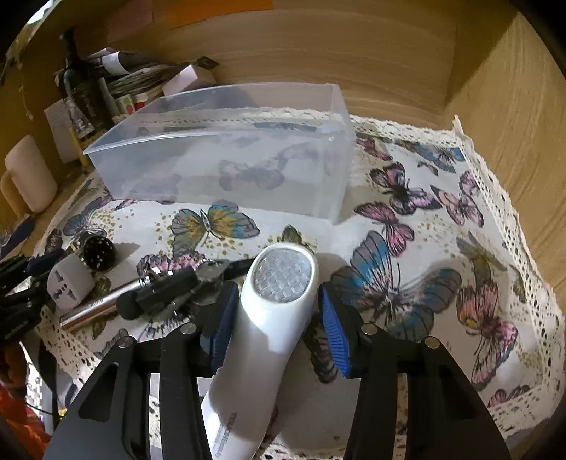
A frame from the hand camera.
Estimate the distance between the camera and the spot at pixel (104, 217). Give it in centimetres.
18 cm
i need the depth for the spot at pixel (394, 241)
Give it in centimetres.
15 cm
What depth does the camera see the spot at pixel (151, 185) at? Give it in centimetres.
17 cm
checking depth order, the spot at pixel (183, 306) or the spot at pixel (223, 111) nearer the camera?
The spot at pixel (183, 306)
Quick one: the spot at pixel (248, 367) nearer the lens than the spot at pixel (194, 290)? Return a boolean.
True
